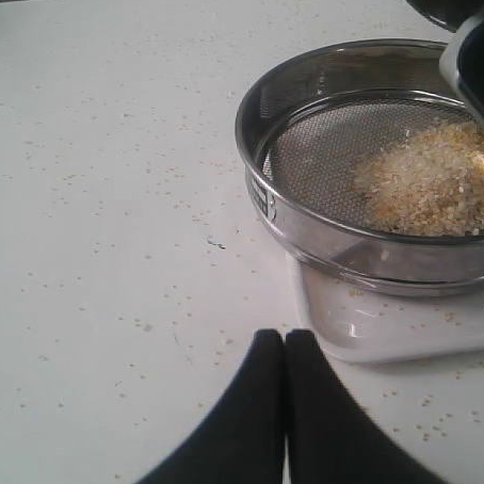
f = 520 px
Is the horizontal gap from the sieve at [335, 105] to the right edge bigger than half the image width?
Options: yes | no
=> no
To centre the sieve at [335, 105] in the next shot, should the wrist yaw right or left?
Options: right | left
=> right
